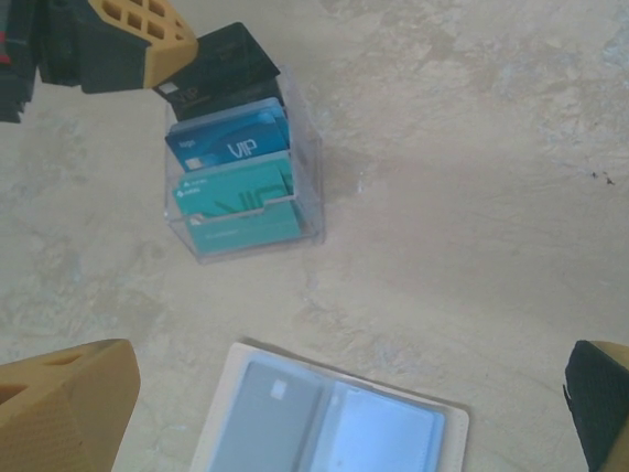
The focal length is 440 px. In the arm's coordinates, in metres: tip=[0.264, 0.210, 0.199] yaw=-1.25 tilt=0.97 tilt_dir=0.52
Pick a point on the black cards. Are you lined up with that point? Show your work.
Black cards: pixel (226, 64)
Where the gripper would land if it went straight down: (446, 402)
Gap right in the picture ≈ -0.118 m
Gap up in the picture ≈ 0.208 m
Picture right, in the arm's axes = (cos(yaw), sin(yaw)) = (cos(-1.25), sin(-1.25)) = (0.315, -0.949)
Picture up, in the arm's axes = (-sin(yaw), cos(yaw)) = (0.949, 0.315)
Move = gap right × picture right + gap up × picture up = -0.118 × (0.315, -0.949) + 0.208 × (0.949, 0.315) = (0.160, 0.178) m
Goal = tip + move = (0.264, 0.210) + (0.160, 0.178) = (0.424, 0.388) m
Distance to move = √(0.160² + 0.178²) = 0.239 m
Lined up (within 0.02 m)? 0.239 ≥ 0.02, so no
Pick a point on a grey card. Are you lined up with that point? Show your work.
Grey card: pixel (274, 411)
Where the gripper would land if it went straight down: (446, 402)
Gap right in the picture ≈ -0.107 m
Gap up in the picture ≈ -0.005 m
Picture right, in the arm's axes = (cos(yaw), sin(yaw)) = (cos(-1.25), sin(-1.25)) = (0.315, -0.949)
Picture up, in the arm's axes = (-sin(yaw), cos(yaw)) = (0.949, 0.315)
Move = gap right × picture right + gap up × picture up = -0.107 × (0.315, -0.949) + (-0.005) × (0.949, 0.315) = (-0.038, 0.100) m
Goal = tip + move = (0.264, 0.210) + (-0.038, 0.100) = (0.226, 0.310) m
Distance to move = √((-0.038)² + 0.100²) = 0.107 m
Lined up (within 0.02 m)? 0.107 ≥ 0.02, so no
